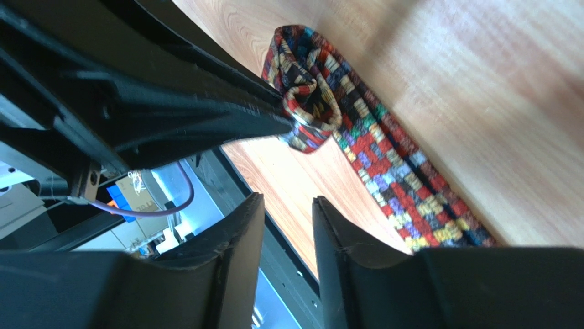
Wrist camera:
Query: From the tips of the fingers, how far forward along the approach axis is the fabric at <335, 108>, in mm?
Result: 28 mm
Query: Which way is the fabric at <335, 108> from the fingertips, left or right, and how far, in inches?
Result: right 0.9 in
